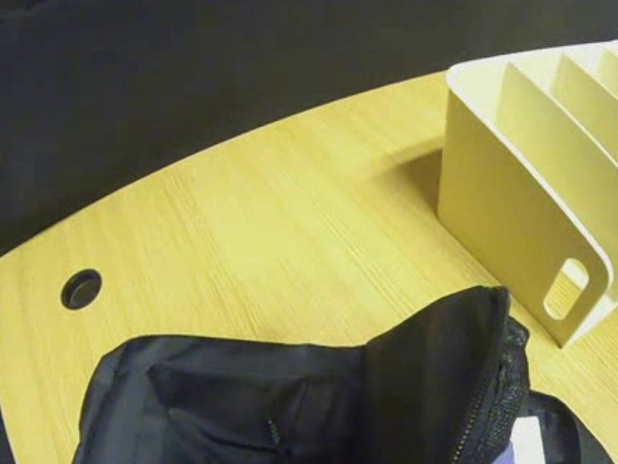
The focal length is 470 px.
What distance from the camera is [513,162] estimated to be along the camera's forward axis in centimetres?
33.7

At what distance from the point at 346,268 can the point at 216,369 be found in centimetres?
18.7

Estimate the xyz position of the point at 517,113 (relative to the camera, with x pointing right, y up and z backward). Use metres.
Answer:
(0.200, 0.143, -0.416)

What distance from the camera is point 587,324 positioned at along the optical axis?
0.375 meters

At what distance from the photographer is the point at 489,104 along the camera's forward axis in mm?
425

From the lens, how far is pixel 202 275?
1.606 ft

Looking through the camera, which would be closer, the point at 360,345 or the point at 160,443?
the point at 160,443

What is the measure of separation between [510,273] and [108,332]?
422 millimetres

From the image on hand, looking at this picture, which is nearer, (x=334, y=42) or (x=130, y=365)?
(x=130, y=365)

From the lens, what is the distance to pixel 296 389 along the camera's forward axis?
0.330 metres

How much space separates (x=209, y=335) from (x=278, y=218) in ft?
0.566

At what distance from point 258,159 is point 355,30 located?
0.228 meters

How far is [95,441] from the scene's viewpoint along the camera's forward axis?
28.6 cm

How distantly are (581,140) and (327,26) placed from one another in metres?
0.342

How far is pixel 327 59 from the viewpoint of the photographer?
58.0 centimetres

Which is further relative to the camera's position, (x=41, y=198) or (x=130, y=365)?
(x=41, y=198)

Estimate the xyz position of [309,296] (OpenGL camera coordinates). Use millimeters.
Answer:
(-1, -71, -452)

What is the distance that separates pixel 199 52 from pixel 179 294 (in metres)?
0.302

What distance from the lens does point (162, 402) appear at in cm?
31.6

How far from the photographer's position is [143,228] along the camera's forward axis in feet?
1.822

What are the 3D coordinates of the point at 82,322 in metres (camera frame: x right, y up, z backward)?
(-0.263, -0.101, -0.473)

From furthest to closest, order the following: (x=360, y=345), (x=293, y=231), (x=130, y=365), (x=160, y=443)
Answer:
(x=293, y=231), (x=360, y=345), (x=130, y=365), (x=160, y=443)

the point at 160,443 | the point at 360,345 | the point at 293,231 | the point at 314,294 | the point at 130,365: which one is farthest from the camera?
the point at 293,231
